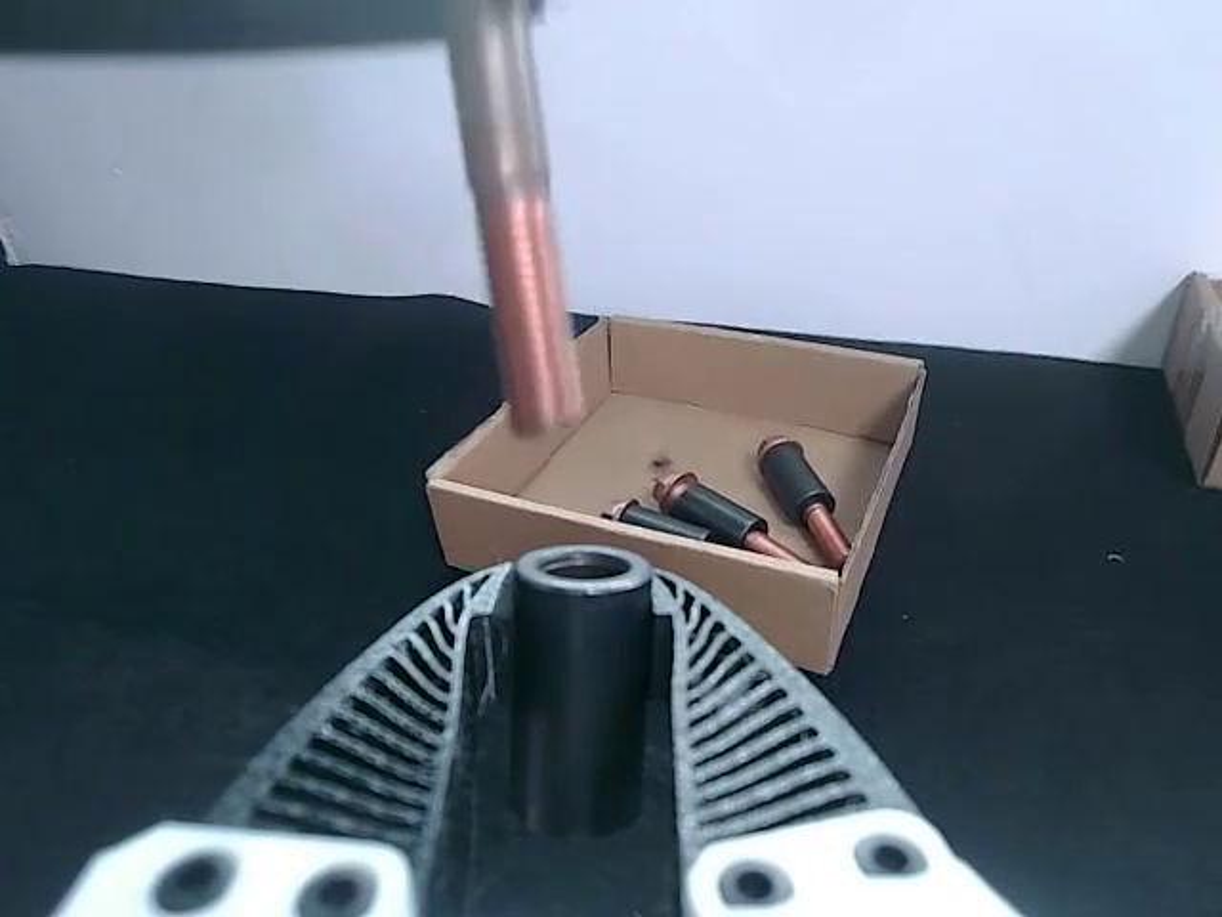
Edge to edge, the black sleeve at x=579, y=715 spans 1.9 cm.
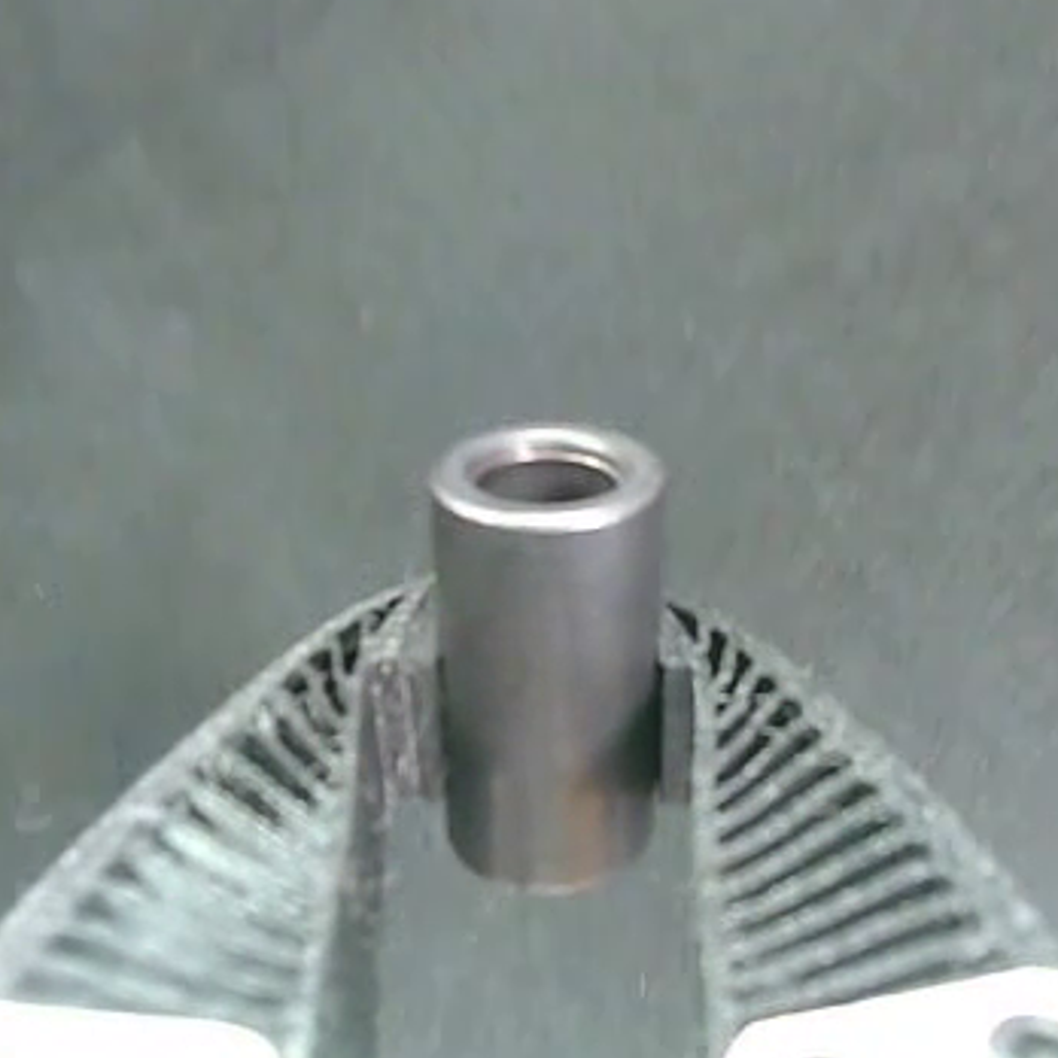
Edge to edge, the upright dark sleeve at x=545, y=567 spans 1.8 cm.
